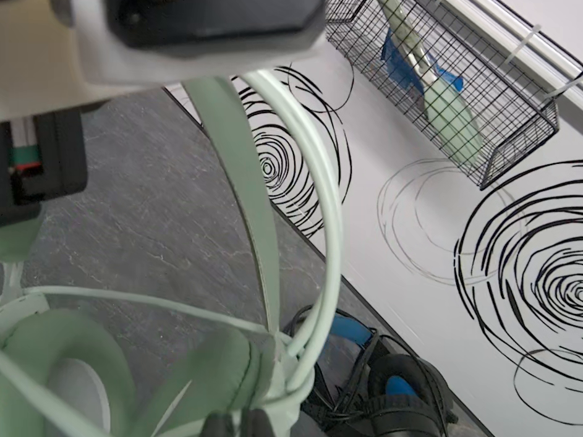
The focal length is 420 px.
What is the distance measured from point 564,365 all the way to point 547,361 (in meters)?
0.02

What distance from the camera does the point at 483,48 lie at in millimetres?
558

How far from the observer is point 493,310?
70.3 centimetres

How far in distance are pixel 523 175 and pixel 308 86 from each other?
1.129 ft

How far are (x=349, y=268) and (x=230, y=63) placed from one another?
0.74 m

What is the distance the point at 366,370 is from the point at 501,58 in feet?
1.40

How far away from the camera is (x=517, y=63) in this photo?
0.55 metres

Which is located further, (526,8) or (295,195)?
(295,195)

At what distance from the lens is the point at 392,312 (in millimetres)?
777

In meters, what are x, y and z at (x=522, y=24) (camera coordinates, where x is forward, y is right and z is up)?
(0.532, 0.272, 0.221)

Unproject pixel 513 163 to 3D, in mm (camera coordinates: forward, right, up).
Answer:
(585, 282, 70)

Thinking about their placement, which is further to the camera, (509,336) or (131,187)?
(509,336)

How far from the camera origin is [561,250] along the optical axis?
25.05 inches

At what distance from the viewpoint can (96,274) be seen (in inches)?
18.54

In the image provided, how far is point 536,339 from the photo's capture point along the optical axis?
0.69 metres

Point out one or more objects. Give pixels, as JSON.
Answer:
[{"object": "pale cable", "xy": [333, 222]}, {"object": "green headphones", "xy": [38, 403]}]

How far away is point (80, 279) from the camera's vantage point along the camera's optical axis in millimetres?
454
